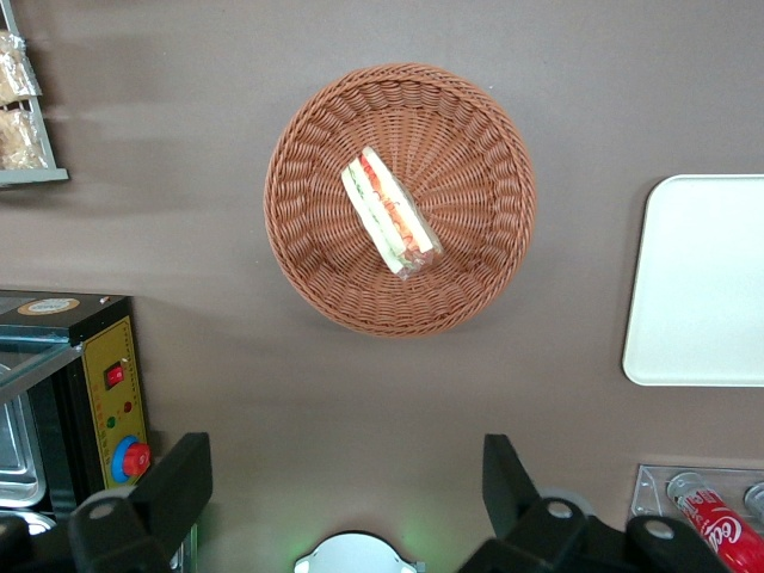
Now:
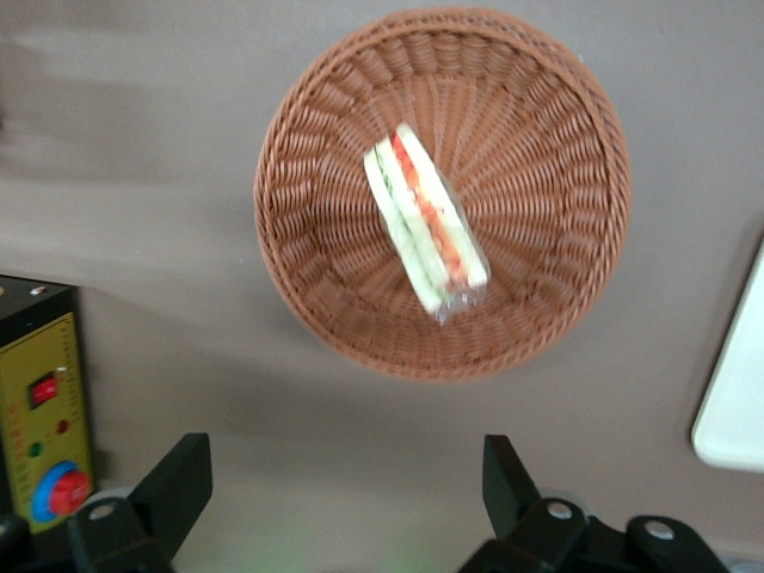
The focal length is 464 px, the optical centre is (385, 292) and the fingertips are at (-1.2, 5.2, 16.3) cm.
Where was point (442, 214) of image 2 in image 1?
[398, 205]
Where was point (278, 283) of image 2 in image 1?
[287, 272]
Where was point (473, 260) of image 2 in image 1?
[421, 234]
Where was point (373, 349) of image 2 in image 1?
[363, 316]
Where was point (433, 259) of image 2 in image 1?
[395, 237]
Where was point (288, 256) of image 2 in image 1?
[292, 252]
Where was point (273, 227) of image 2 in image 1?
[280, 231]
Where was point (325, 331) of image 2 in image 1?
[325, 305]
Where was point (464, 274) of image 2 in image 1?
[416, 244]
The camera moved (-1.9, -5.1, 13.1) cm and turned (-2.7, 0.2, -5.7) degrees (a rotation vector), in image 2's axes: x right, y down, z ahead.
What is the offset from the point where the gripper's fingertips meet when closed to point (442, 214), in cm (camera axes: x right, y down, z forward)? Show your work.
Match in image 1: (398, 205)
Lens distortion: small
With the camera's turn undone = (398, 205) rotated by (2.7, -0.2, 5.7) degrees = (406, 184)
Shift in x = 406 - 442 = -36 px
Pixels from centre = 406 - 385 = 21 px
Depth = (focal length × move right - pixels from centre × move ahead) / shift = (464 × (-1.9) - 21 × 13.1) / (-36) = (-881.6 - 275.1) / (-36) = -1156.7 / (-36) = 32.1 cm
Right of the camera = (x - centre x) × depth / focal length = (442 - 385) × 32.1 / 464 = 3.9 cm
Down from the camera = (y - centre y) × depth / focal length = (214 - 292) × 32.1 / 464 = -5.4 cm
From the fingertips = (right, down, depth) - fingertips = (3.9, -5.4, 32.1) - (-1.2, 5.2, 16.3) = (5.1, -10.6, 15.8) cm
Between the fingers? no
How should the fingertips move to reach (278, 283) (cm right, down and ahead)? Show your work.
Match in image 1: (287, 272)
Lens distortion: small
With the camera's turn undone = (287, 272) rotated by (2.7, -0.2, 5.7) degrees = (289, 240)
Shift in y = 240 - 283 = -43 px
Pixels from centre = 240 - 292 = -52 px
Depth = (focal length × move down - pixels from centre × move ahead) / shift = (464 × (-5.1) - (-52) × 13.1) / (-43) = (-2366.4 - (-681.2)) / (-43) = -1685.2 / (-43) = 39.2 cm
Right of the camera = (x - centre x) × depth / focal length = (278 - 385) × 39.2 / 464 = -9.0 cm
Down from the camera = (y - centre y) × depth / focal length = (283 - 292) × 39.2 / 464 = -0.8 cm
From the fingertips = (right, down, depth) - fingertips = (-9.0, -0.8, 39.2) - (-1.2, 5.2, 16.3) = (-7.8, -6.0, 22.9) cm
Between the fingers? no
